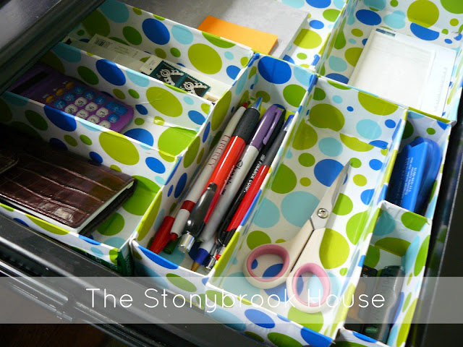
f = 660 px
How long would the calculator located at (x=72, y=97) be if I held it up to a ruler?
(1) 15.0cm
(2) 21.3cm
(3) 10.6cm
(4) 7.5cm

3

How long is it, the orange notepad located at (x=239, y=34)?
(1) 29.8cm
(2) 7.6cm
(3) 3.8cm
(4) 15.0cm

2

I'd like to know which is nearer the camera: the scissors located at (x=300, y=253) or the orange notepad located at (x=239, y=34).
(1) the orange notepad
(2) the scissors

2

In three-dimensional space, how far apart are the orange notepad located at (x=239, y=34) and the white notepad located at (x=405, y=71)?
(1) 8.8cm
(2) 66.7cm
(3) 17.2cm
(4) 33.9cm

3

Does a 14cm opening suffice to grasp the white notepad located at (x=405, y=71) across its width?
(1) Yes
(2) No

1

I'm wondering whether the scissors located at (x=300, y=253) is less wide than 3.9cm.
(1) No
(2) Yes

1

